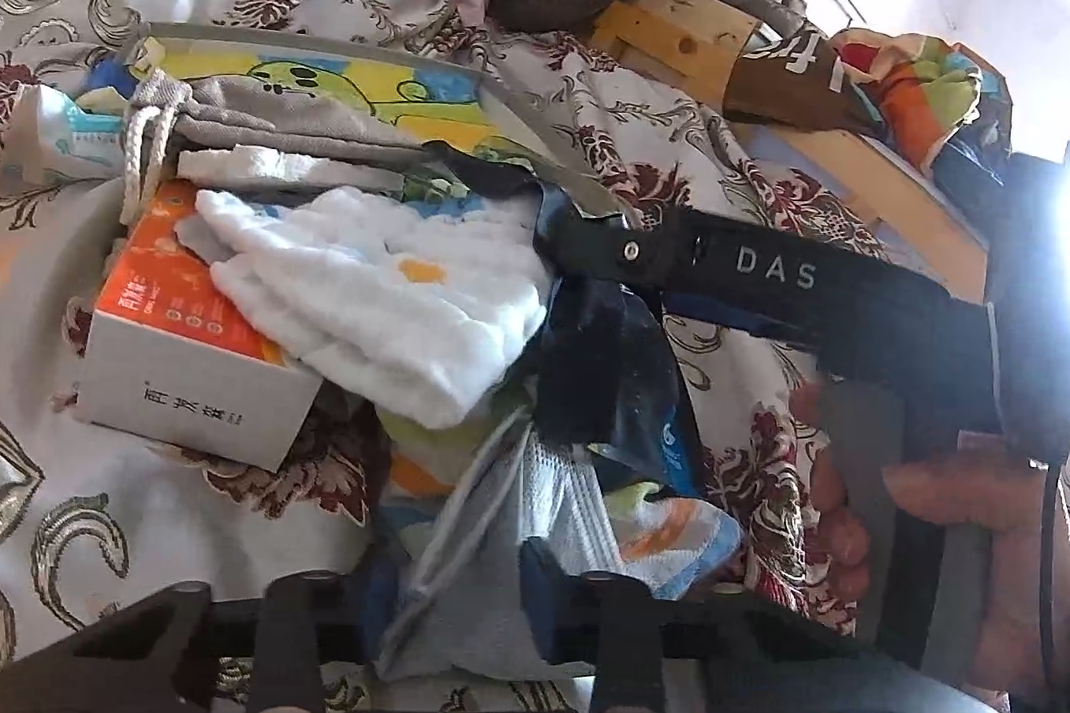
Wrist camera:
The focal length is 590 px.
Width across the white cloth at (x=410, y=305), please. Use centimetres.
9.9 cm.
distance from camera to the white cloth at (x=410, y=305) in centimetres?
16.7 cm.
At what distance from the camera does the orange-white box appear in centimetres?
16.1 cm.
